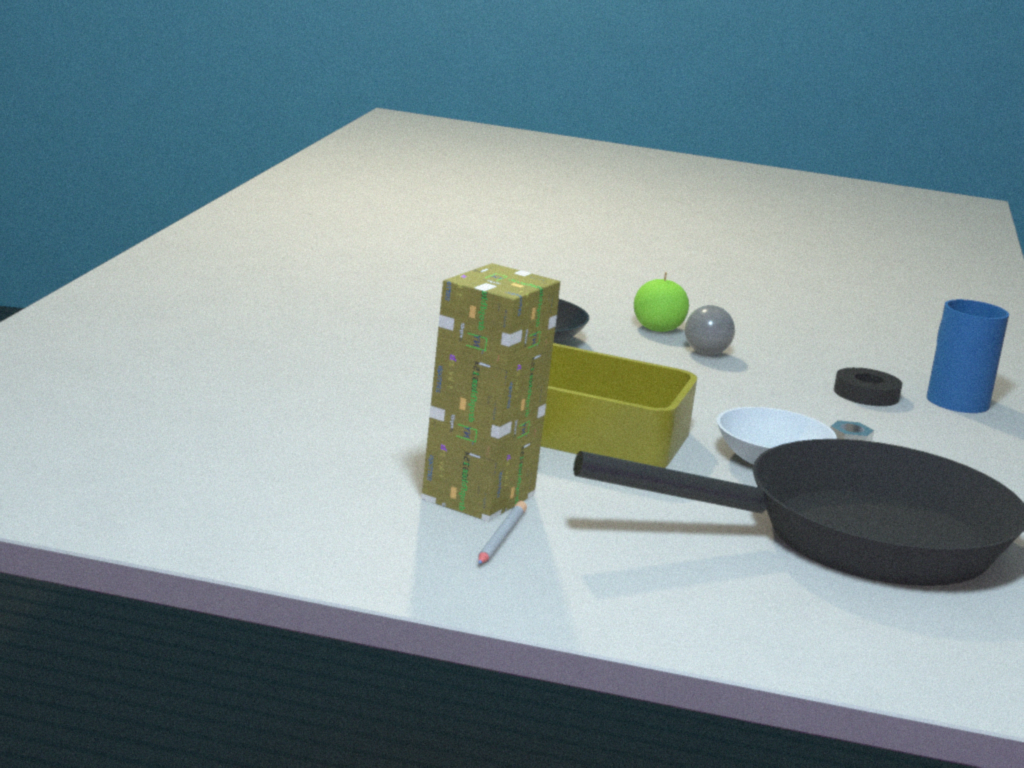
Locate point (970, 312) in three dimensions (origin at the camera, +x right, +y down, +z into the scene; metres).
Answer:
(0.503, -0.078, 1.925)

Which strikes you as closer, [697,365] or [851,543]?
[851,543]

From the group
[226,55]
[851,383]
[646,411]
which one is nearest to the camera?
[646,411]

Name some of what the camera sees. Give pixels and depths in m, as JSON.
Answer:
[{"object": "pen", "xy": [502, 532], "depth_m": 1.445}, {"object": "ball", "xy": [710, 330], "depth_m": 1.955}]

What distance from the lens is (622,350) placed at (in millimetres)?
1971

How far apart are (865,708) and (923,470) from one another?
1.396 ft

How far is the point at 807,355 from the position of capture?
2.028m

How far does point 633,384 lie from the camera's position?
1.754 m

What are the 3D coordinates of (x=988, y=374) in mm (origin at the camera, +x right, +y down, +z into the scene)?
(512, -10, 1885)

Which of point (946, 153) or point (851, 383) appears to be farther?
point (946, 153)

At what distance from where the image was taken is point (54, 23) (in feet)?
12.867

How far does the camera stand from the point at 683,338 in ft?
6.688

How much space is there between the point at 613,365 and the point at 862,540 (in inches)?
15.84

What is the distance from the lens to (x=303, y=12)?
154.37 inches

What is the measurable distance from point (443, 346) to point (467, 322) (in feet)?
0.109

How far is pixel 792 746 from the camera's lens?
261.1cm

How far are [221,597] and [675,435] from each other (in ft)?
1.675

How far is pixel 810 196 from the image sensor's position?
284.6 centimetres
